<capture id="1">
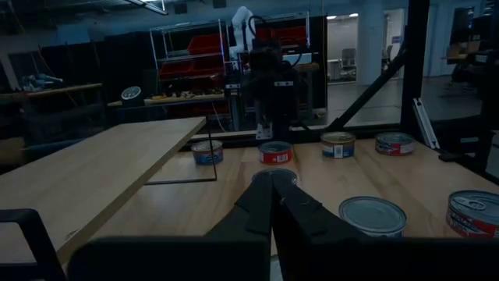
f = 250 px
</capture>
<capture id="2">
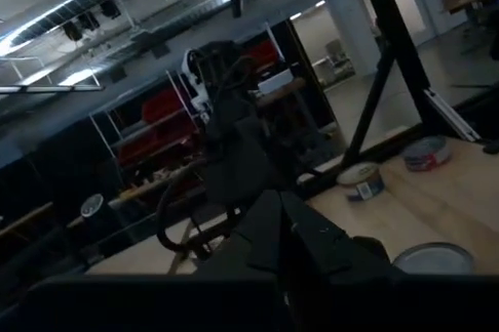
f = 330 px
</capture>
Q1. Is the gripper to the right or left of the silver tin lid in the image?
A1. left

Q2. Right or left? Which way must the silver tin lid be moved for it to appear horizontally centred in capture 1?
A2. left

